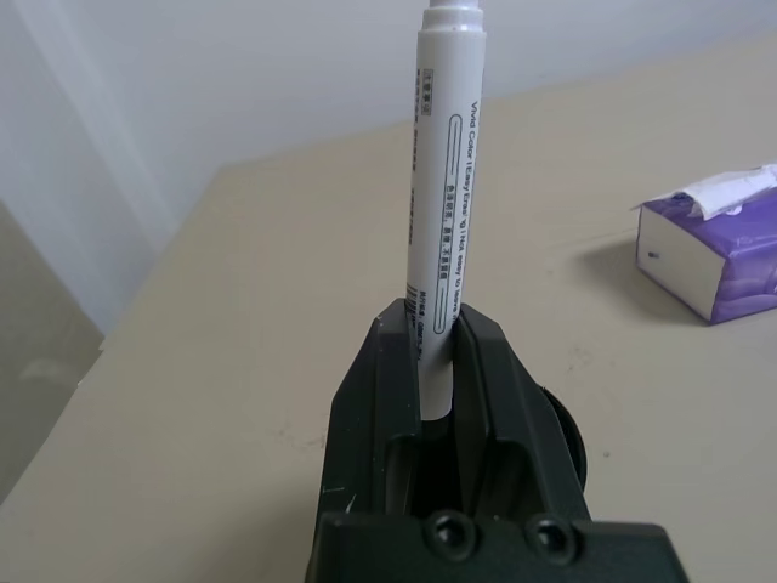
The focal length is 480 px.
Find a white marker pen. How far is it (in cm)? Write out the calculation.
Pixel: (444, 184)
Edge pixels: (412, 192), (471, 195)
Apparent span = sqrt((471 - 412)^2 + (195 - 192)^2) = 59 px
True span: about 1.4 cm
Distance from the camera = focal length * true span / apparent span = 480 * 1.4 / 59 = 11.4 cm
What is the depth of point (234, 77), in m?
0.909
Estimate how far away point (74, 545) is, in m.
0.308
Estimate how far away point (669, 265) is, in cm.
36.2
